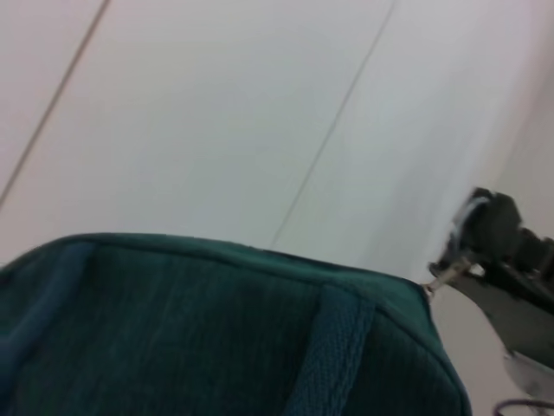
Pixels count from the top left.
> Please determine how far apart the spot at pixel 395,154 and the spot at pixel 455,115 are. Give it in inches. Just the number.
8.8
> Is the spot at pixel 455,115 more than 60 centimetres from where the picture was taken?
yes
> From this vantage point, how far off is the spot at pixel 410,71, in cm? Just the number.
77.4
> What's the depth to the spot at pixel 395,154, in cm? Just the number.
84.9
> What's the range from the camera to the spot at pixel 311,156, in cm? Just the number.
65.3
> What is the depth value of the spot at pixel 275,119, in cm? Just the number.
56.8
